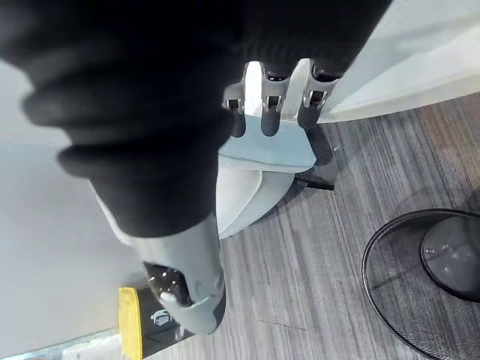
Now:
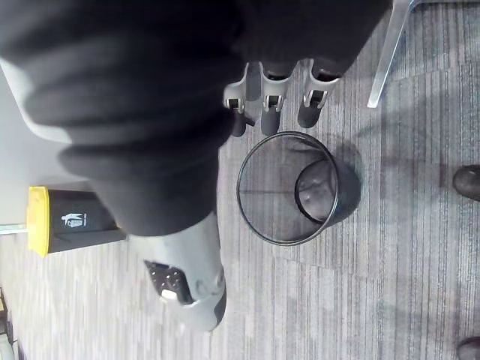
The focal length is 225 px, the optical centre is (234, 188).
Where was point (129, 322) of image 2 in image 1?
out of view
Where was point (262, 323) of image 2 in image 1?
out of view
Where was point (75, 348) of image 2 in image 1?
out of view
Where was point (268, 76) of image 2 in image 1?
on the gripper
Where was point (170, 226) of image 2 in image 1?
on the gripper
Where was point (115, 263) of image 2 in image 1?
[195, 344]
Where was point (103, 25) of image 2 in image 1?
on the gripper
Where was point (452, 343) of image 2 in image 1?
out of view
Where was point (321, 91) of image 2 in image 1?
on the gripper
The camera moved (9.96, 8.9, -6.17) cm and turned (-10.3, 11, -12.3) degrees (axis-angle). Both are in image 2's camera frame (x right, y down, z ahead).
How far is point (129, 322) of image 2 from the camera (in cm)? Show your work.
In image 1: out of view, so can't triangulate
Depth by eye ≈ 117.4 cm
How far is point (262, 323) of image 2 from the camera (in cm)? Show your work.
In image 1: out of view, so can't triangulate
Depth by eye ≈ 71.4 cm
